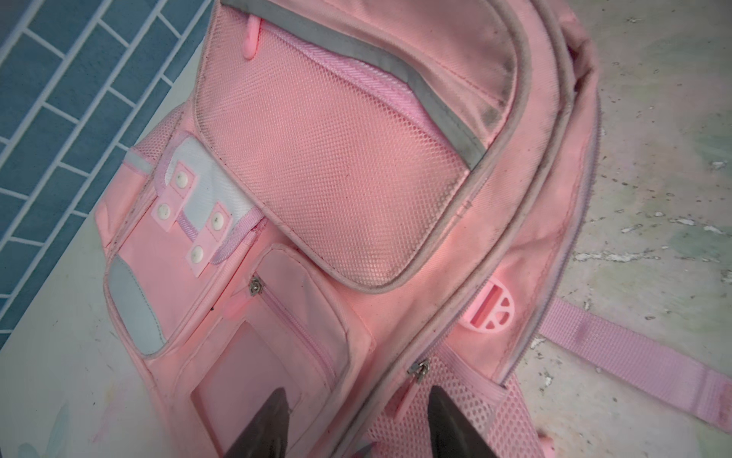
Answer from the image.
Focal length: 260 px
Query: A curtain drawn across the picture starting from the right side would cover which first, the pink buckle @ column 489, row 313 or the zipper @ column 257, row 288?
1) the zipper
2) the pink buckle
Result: 2) the pink buckle
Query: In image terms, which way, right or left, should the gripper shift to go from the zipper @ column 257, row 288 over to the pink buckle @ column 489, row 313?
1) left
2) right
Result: 2) right
